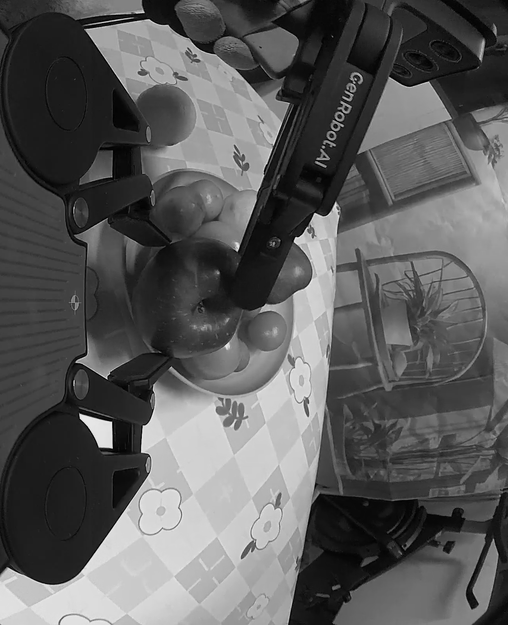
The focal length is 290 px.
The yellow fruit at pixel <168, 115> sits twenty centimetres from the camera.
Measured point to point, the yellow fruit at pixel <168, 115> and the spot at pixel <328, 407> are one hundred one centimetres apart.
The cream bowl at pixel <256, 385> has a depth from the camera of twenty-three centimetres.
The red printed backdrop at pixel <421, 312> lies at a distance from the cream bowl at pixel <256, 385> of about seventy-one centimetres.
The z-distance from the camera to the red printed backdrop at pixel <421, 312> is seventy-two centimetres.
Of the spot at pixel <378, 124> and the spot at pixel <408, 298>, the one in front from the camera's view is the spot at pixel <408, 298>.
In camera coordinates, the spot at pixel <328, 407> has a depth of ninety-six centimetres.
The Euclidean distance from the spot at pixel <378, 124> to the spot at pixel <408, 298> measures seventy-two centimetres.
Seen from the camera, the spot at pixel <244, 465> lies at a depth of twenty-four centimetres.
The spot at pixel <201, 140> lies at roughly twenty-nine centimetres from the camera.
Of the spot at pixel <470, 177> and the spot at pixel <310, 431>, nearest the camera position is the spot at pixel <310, 431>.
